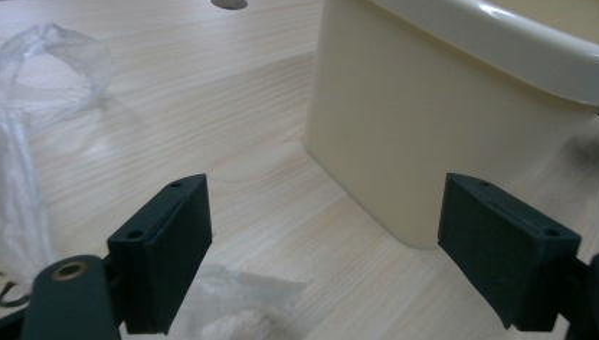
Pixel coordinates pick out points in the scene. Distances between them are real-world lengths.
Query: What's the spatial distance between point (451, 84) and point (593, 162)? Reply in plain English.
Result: My estimate is 29.1 cm.
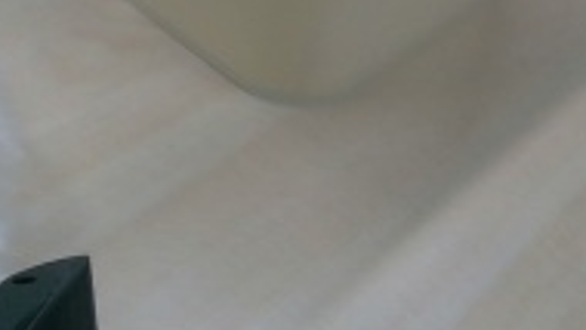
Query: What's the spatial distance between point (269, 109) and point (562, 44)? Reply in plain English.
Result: My estimate is 12.0 cm.
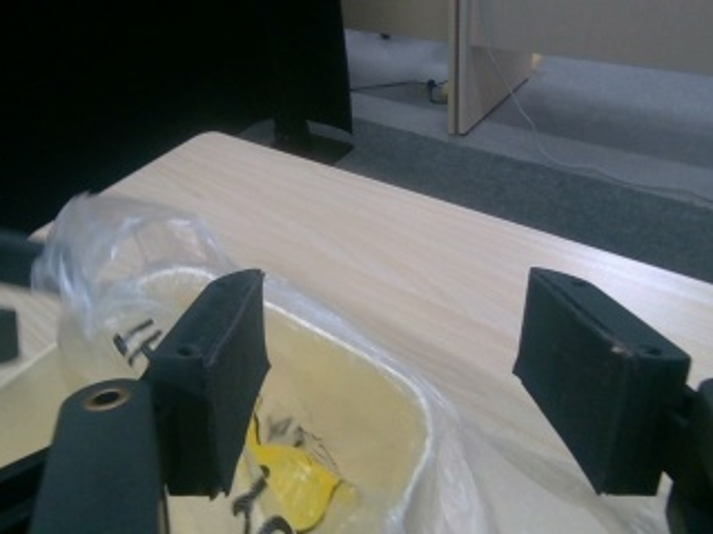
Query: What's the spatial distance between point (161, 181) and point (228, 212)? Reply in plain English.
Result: My estimate is 12.3 cm.
